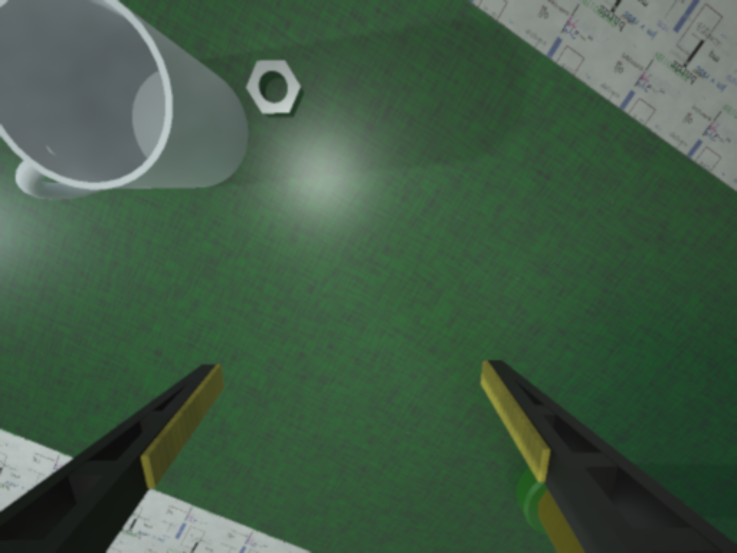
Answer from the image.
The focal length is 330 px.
Is the nut seen at (261,84) nearer than 100 millimeters to the camera or not? (Y/N)
N
Tell which is farther away: the mug seen at (110,102) or the surface at (723,170). Answer in a sentence.
Between the mug seen at (110,102) and the surface at (723,170), the greater distance from the camera belongs to the surface at (723,170).
Need the closer of the surface at (239,159) and the surface at (196,473) to the camera. Answer in a sentence.
Of the two, the surface at (239,159) and the surface at (196,473), the one nearest the camera is the surface at (239,159).
distance from the mug seen at (110,102) to the nut seen at (261,84)? (in mm) Roughly is fine. Answer in a sentence.
distance from the mug seen at (110,102) to the nut seen at (261,84) is roughly 99 millimeters
